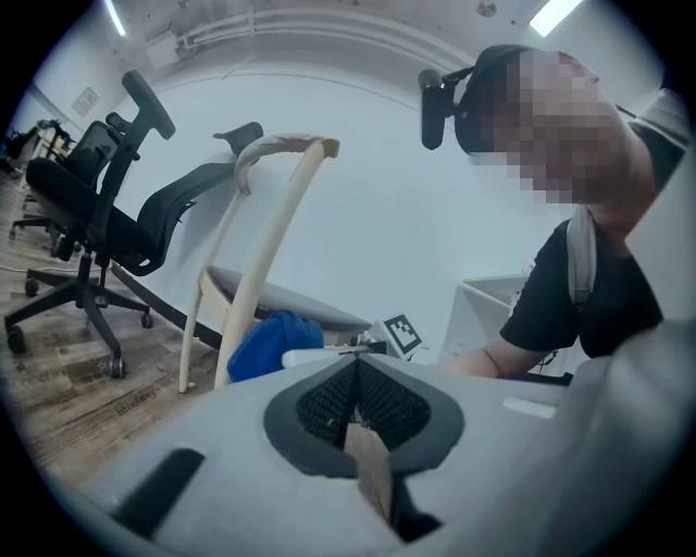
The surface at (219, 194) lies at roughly 723 mm from the camera.
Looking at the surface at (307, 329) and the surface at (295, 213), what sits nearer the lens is the surface at (307, 329).
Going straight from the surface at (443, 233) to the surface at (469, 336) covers 669 mm.
